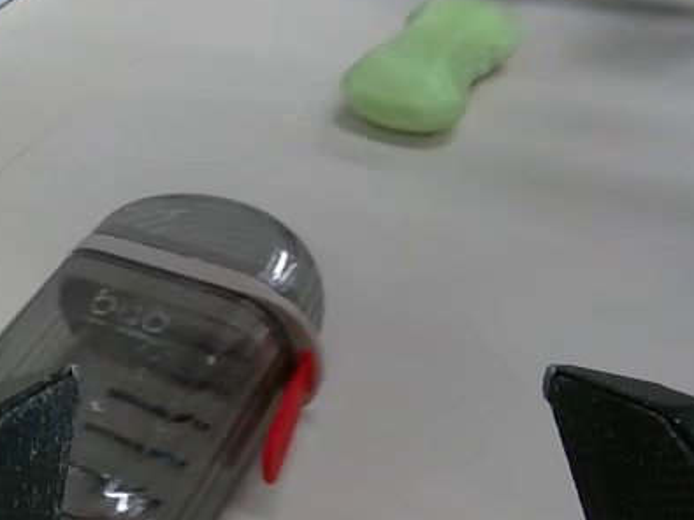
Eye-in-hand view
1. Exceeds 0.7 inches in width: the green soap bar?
Yes.
